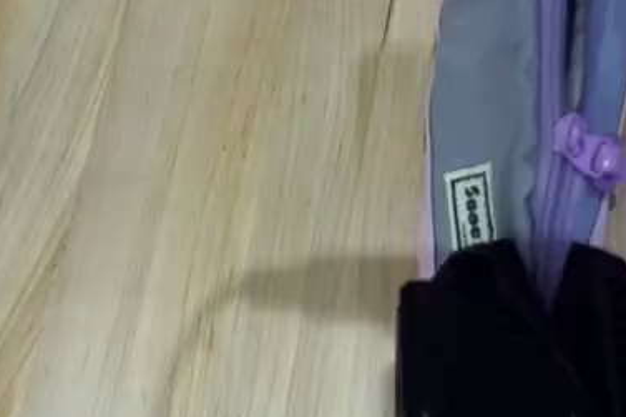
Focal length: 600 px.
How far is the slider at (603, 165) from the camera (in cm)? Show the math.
True size: about 1.5 cm
Endpoints: (591, 185), (619, 141)
Size in pixels = sqrt((619 - 591)^2 + (185 - 141)^2) = 52 px
Depth = focal length * true size / size in pixels = 600 * 1.5 / 52 = 17.3 cm
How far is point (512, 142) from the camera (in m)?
0.192
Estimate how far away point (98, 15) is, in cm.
31.6
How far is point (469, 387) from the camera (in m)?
0.132
